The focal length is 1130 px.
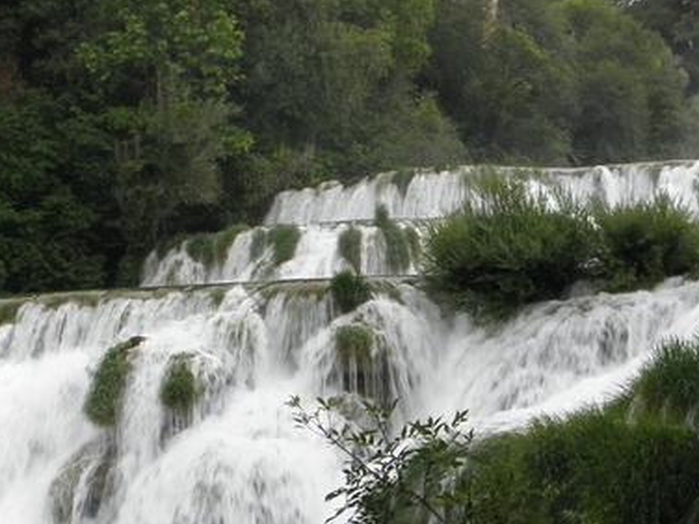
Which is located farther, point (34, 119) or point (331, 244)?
point (34, 119)

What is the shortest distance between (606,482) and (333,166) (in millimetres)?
20916

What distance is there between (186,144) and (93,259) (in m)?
2.98

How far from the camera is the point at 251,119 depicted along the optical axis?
2638cm

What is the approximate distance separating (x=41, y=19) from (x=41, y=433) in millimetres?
15856

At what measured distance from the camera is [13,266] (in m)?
22.0

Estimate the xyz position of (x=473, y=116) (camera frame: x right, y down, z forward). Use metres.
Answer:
(3.85, -4.49, 35.80)

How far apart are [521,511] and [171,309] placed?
10631mm

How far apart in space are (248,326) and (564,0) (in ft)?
113

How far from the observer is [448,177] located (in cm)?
2189

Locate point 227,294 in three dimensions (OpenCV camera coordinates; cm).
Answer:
(-140, 38, 1313)

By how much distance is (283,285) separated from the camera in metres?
13.0

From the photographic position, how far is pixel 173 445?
1091 centimetres

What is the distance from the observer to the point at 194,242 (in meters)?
19.4

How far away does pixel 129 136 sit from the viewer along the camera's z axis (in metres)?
23.7

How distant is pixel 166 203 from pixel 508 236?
12010 millimetres

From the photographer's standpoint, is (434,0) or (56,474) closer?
(56,474)

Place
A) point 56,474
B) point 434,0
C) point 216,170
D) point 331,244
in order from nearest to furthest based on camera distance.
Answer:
point 56,474
point 331,244
point 216,170
point 434,0

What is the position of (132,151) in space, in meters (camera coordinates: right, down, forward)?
(-4.32, -2.18, 23.03)

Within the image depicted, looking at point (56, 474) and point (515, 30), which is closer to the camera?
point (56, 474)

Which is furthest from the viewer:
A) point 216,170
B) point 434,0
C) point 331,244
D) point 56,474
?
point 434,0

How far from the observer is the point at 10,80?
26370mm

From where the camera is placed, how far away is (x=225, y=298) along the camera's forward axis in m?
13.1
